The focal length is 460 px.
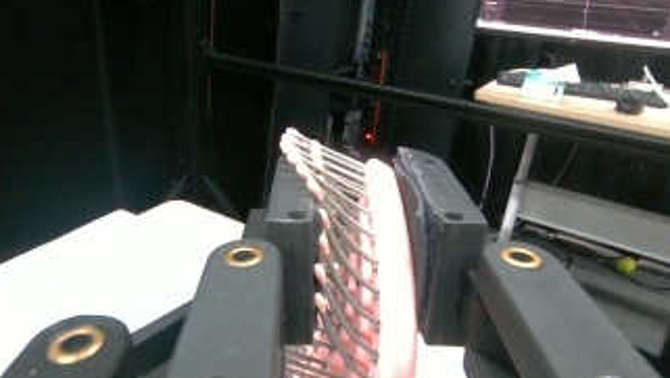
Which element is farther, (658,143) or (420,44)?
(420,44)

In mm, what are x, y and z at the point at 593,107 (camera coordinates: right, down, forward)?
(651, -206, 1153)

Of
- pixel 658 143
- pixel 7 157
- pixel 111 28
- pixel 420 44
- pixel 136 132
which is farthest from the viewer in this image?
pixel 420 44

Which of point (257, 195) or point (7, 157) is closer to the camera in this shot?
point (7, 157)

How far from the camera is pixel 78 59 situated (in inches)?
48.63

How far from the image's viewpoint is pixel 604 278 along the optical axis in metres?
1.832

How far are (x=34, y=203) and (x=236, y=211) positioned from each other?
0.656 meters

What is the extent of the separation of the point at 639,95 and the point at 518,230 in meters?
0.809

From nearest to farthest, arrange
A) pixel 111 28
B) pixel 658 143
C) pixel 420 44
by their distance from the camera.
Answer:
pixel 658 143 < pixel 111 28 < pixel 420 44

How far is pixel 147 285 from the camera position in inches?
19.28

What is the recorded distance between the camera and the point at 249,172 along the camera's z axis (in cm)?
160.8

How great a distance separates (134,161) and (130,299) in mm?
1152

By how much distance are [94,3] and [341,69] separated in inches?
41.18

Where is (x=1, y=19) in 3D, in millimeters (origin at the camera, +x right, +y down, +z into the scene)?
(-796, -403, 1036)

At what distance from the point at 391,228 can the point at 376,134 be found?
2094 mm

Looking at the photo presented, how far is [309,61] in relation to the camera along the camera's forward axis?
5.134 ft

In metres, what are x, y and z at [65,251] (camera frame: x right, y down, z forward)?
(-0.320, 0.075, 0.529)

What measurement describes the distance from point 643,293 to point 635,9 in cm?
106.9

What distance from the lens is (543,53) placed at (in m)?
1.494

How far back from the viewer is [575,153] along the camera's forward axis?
171.8 cm

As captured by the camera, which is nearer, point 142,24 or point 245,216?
point 142,24

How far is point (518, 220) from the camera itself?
74.26 inches

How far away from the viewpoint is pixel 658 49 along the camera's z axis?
4.293 ft
